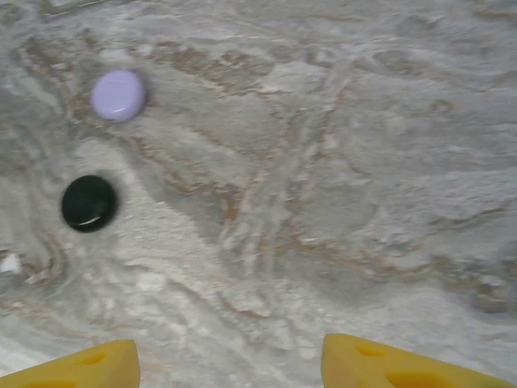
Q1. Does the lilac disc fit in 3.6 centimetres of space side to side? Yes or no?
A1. no

